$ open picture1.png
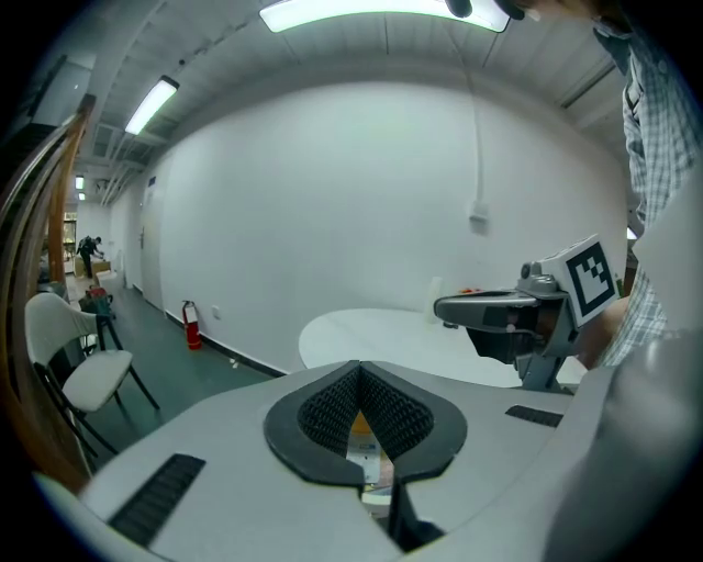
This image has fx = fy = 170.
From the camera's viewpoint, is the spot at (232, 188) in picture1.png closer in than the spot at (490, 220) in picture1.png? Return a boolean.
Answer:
False
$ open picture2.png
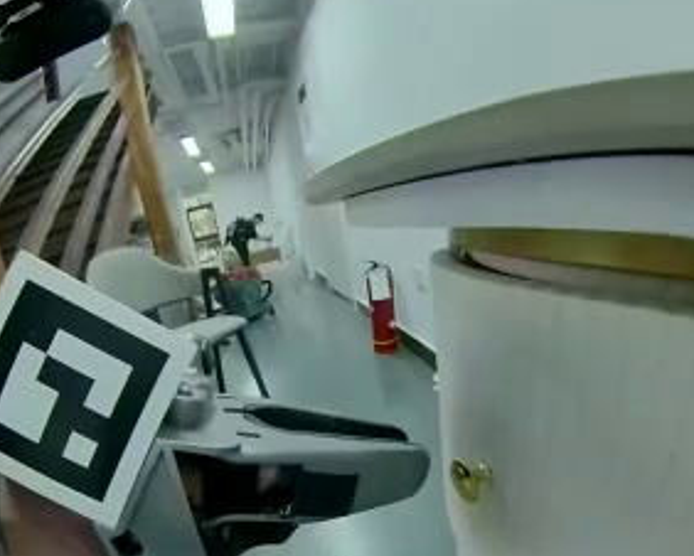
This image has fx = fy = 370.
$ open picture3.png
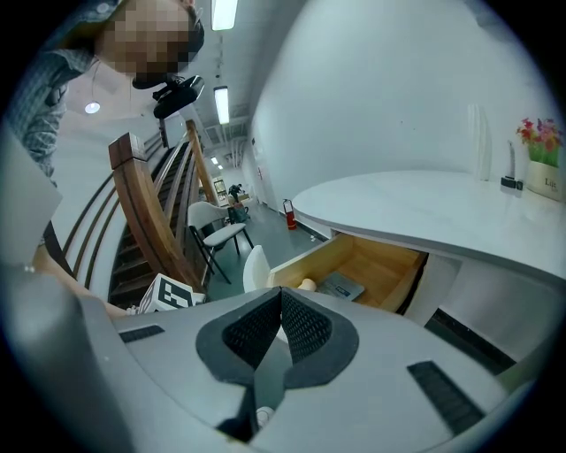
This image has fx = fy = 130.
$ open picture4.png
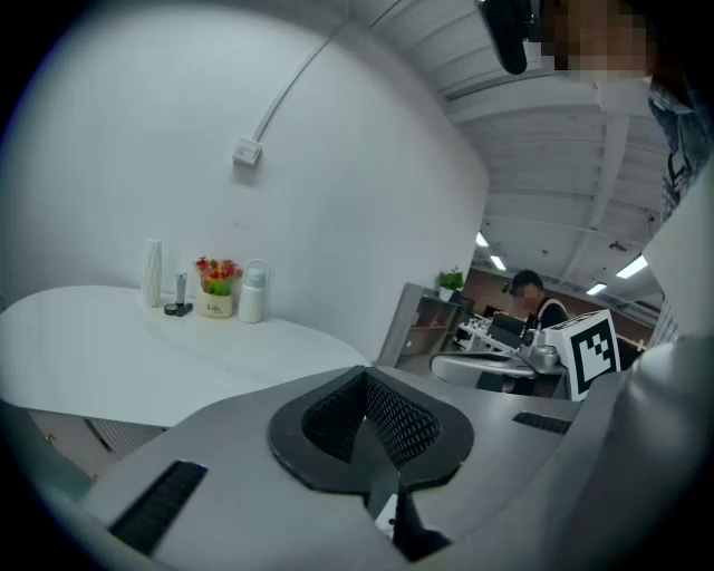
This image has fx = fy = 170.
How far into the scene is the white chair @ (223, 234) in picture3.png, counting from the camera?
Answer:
Roughly 46.9 inches
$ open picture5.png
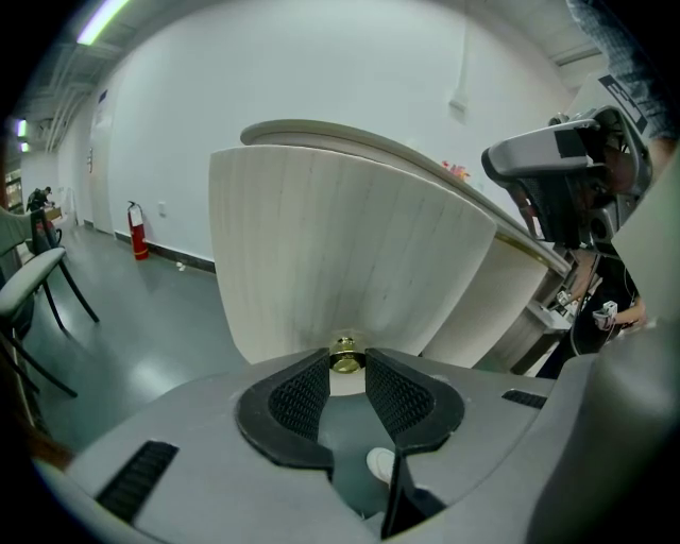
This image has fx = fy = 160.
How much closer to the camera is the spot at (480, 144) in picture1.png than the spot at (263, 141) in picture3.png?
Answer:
63.7 inches
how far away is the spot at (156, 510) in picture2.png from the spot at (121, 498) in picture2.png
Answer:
Roughly 0.6 inches
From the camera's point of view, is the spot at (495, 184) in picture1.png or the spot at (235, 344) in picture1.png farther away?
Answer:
The spot at (235, 344) in picture1.png
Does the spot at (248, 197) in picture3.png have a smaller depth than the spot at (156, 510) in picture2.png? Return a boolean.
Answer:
False
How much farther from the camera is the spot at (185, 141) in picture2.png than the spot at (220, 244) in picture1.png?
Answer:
134.1 inches
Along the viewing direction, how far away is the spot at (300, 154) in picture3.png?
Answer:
Roughly 51.1 inches
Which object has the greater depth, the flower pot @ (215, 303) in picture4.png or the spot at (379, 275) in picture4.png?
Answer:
The spot at (379, 275) in picture4.png
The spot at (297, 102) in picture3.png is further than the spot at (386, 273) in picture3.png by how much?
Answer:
Roughly 27.0 inches
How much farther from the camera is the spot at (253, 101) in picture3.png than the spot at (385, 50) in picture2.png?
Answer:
17.9 inches
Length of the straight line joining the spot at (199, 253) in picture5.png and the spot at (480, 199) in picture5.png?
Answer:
Roughly 56.3 inches
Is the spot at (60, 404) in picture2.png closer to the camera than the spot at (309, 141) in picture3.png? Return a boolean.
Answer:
True
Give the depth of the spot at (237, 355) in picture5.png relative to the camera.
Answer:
Roughly 23.6 inches
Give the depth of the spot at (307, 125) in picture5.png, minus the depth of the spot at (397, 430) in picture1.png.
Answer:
3.2 inches
